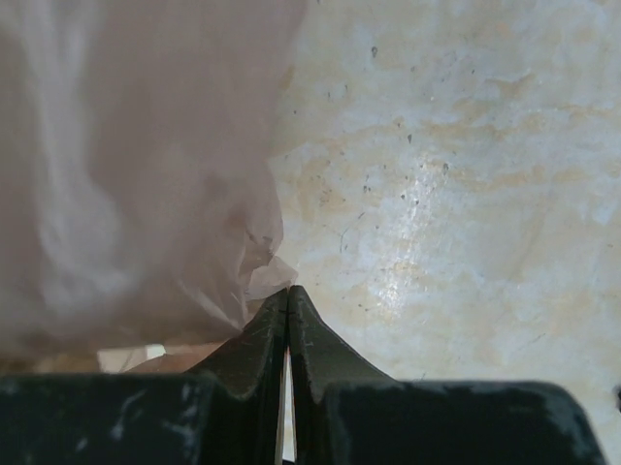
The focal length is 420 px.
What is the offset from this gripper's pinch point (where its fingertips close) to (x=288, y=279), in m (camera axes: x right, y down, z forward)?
(-0.007, 0.011, 0.137)

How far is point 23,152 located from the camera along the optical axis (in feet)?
0.812

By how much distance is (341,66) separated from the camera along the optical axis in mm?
257

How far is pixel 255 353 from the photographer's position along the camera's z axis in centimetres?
8.6

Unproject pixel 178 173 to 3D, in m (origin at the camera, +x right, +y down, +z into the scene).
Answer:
(-0.085, -0.037, 0.266)

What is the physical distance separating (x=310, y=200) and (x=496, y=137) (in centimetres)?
12.2

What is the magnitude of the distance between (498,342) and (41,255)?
0.995ft

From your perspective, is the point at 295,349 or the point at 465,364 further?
the point at 465,364

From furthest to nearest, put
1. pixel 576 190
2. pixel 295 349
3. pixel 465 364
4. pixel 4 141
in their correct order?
pixel 465 364
pixel 576 190
pixel 4 141
pixel 295 349

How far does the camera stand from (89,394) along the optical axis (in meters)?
0.032

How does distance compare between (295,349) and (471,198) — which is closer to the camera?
(295,349)

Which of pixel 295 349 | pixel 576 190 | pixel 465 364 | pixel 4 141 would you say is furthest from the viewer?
pixel 465 364

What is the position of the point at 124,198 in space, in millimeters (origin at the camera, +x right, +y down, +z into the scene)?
(-117, -22, 261)

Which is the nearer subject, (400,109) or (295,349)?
(295,349)

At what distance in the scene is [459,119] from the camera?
26.2 cm

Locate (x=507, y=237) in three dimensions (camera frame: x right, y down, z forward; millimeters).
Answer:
(130, 4, 278)

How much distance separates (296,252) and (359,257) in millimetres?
43

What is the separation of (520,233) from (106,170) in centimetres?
27.0

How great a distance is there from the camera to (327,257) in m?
0.286

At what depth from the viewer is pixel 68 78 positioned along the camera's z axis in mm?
249

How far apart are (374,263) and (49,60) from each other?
237 millimetres

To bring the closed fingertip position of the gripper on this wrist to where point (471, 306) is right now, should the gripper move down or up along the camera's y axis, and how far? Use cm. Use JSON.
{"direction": "down", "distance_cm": 3.0}

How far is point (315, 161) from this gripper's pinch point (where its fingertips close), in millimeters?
141

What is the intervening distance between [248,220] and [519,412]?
25.2 cm

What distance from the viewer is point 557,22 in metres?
0.246

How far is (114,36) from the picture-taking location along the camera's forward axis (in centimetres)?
24.8

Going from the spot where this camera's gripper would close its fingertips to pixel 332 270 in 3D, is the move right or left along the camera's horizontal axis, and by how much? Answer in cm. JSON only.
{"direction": "right", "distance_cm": 2.2}
